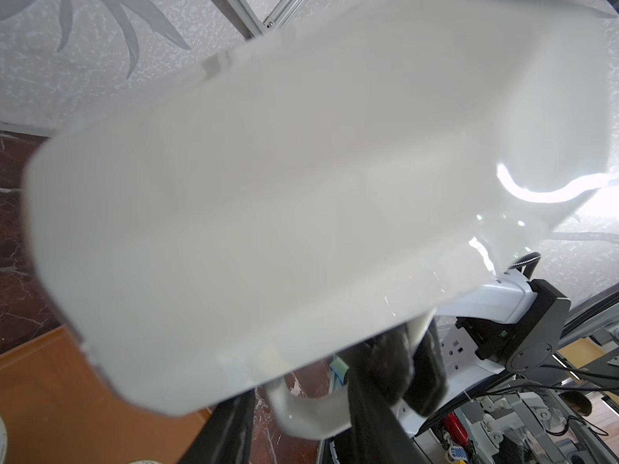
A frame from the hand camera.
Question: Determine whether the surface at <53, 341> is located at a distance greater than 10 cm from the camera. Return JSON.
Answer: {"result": true}

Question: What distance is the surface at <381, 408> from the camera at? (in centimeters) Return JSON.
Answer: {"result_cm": 7.2}

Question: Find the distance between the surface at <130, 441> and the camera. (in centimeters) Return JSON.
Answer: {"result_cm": 27.9}

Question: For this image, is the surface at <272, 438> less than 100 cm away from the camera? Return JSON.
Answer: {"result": true}

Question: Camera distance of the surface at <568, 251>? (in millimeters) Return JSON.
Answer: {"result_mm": 666}

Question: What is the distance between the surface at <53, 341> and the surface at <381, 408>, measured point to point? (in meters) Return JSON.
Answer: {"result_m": 0.371}

